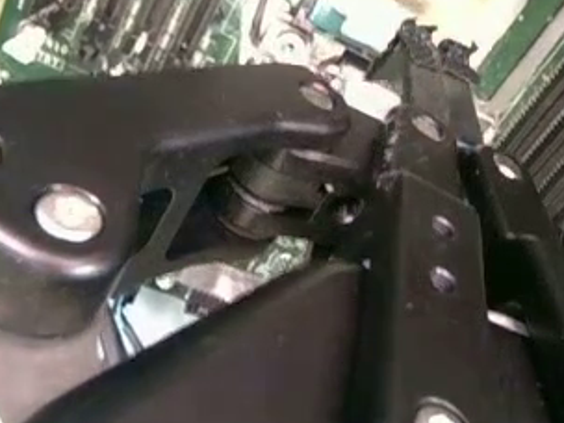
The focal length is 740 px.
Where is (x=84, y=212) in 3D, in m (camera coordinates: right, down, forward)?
(-0.019, 0.000, 0.074)

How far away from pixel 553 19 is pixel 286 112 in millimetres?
106

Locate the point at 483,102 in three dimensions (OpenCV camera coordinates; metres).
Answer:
(0.055, -0.030, 0.195)

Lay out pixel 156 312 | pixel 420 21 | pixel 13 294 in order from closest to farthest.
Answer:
1. pixel 13 294
2. pixel 420 21
3. pixel 156 312

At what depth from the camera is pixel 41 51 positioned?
20.2 cm

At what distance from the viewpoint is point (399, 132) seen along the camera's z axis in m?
0.12

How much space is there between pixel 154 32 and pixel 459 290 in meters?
0.13

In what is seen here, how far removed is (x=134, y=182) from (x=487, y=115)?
0.14m

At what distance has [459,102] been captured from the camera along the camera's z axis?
0.14m

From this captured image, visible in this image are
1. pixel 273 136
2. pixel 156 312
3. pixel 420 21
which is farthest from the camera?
pixel 156 312

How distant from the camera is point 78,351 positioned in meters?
0.07

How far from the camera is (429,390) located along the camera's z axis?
67 mm

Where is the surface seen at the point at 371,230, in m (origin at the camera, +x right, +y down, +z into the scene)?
(0.011, 0.002, 0.093)

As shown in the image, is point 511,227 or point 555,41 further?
point 555,41

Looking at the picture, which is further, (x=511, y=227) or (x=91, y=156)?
(x=511, y=227)

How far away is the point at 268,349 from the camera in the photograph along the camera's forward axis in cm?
7.2

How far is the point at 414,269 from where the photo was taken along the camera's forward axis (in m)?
0.08

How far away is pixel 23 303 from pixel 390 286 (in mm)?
35

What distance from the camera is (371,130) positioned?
12.3cm

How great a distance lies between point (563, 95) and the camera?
0.623ft

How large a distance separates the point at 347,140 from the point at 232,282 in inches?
5.54

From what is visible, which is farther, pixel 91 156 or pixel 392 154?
pixel 392 154
